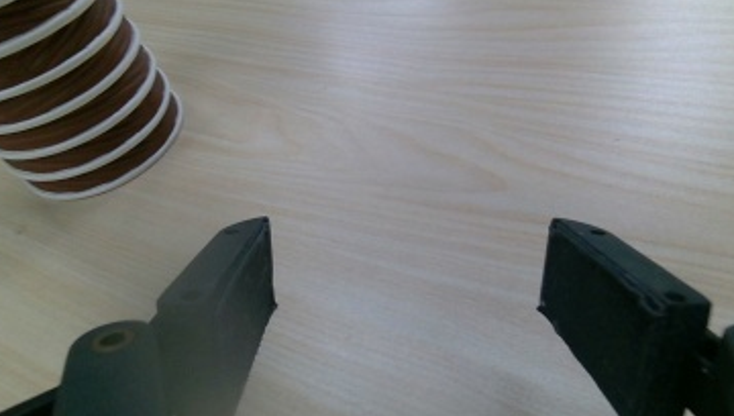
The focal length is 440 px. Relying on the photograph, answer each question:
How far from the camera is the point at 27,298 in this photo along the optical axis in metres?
0.181

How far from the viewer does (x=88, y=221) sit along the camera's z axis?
20.4cm

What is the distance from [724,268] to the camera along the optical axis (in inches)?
5.73

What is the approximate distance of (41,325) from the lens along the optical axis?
0.566 ft

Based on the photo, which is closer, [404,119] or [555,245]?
[555,245]

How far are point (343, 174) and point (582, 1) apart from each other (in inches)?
7.02

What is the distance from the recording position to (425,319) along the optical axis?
150 mm

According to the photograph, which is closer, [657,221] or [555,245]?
[555,245]

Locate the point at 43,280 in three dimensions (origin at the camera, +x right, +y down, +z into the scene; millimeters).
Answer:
(-137, 31, 186)

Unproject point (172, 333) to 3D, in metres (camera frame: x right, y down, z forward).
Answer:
(-0.030, 0.019, 0.067)

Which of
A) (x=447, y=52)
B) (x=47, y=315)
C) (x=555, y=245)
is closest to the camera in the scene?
(x=555, y=245)

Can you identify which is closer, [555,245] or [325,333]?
[555,245]

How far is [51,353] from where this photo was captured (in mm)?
164

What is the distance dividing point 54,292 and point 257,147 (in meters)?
0.106

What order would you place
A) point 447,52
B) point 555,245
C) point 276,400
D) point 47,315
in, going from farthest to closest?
point 447,52 → point 47,315 → point 276,400 → point 555,245

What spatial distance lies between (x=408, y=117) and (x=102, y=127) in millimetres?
139

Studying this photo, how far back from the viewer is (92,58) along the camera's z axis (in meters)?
0.185

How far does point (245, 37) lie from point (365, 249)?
185 millimetres

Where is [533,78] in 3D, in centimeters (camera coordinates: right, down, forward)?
(8.2, -6.4, 21.9)

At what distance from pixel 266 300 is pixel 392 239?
82 mm

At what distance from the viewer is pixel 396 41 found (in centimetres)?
25.6

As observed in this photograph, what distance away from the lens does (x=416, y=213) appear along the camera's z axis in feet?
0.587

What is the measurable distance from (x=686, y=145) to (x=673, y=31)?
0.083 metres
